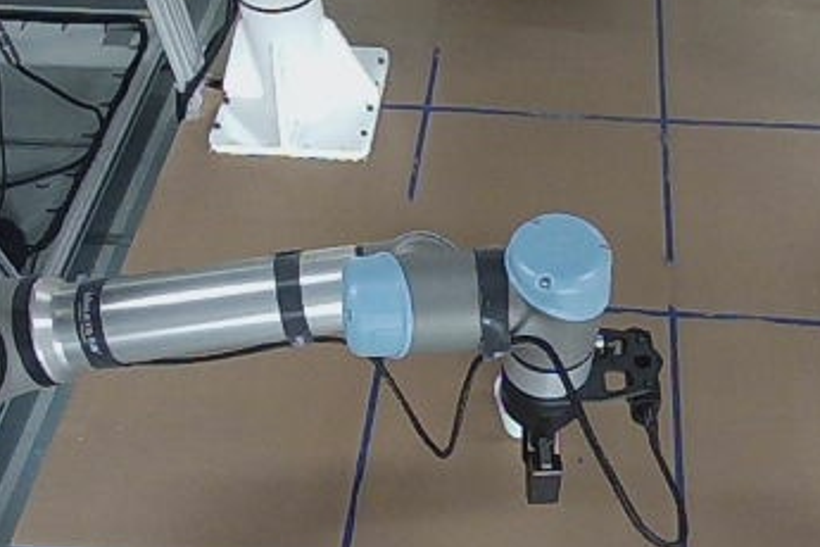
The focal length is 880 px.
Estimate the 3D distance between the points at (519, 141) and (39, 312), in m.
0.883
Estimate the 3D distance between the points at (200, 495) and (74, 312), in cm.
42.7
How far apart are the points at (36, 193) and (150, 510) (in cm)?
163.5
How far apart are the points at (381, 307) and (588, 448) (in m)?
0.566
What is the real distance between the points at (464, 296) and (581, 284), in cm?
8.3
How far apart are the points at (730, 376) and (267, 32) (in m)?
0.840
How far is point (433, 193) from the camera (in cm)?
137.1
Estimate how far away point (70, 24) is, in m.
2.826
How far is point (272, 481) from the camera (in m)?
1.094
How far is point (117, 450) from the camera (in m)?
1.116
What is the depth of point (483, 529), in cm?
105.5
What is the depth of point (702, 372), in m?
1.186
